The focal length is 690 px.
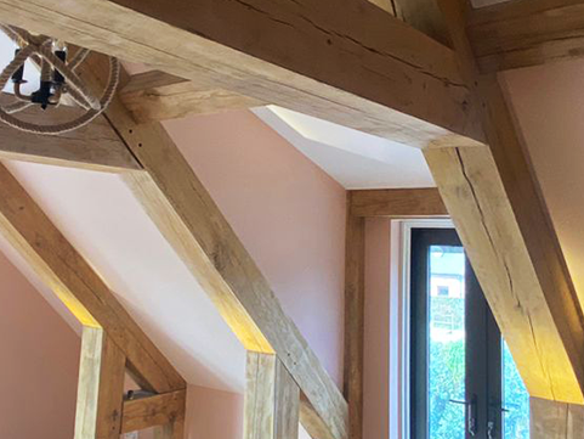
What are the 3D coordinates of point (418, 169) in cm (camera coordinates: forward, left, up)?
(349, -64, 26)

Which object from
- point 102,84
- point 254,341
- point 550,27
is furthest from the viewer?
point 254,341

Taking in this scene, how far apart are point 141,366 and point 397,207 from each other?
223cm

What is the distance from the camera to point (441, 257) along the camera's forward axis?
13.0 feet

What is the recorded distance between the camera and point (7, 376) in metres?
5.06

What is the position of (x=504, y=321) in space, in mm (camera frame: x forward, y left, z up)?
(2387, -726, -343)

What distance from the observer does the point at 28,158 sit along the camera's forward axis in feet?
8.98

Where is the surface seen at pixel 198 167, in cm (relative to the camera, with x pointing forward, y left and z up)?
(316, 43, 24)

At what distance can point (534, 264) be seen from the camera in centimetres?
214

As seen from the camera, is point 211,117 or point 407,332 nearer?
point 211,117

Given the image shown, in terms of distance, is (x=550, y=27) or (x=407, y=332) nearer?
(x=550, y=27)

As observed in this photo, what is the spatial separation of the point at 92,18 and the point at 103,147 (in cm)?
179

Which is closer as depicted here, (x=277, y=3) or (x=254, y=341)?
(x=277, y=3)

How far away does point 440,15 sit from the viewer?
1797mm

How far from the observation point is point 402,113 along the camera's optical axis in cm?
159

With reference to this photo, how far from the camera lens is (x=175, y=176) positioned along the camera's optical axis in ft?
9.82

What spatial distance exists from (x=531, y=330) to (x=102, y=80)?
191 cm

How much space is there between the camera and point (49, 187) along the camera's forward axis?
384cm

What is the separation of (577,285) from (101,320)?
3.06m

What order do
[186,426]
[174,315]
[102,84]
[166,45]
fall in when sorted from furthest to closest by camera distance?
[186,426] → [174,315] → [102,84] → [166,45]

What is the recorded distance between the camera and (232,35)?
3.79 feet

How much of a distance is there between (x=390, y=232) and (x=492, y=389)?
100cm

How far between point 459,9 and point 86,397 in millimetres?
3692
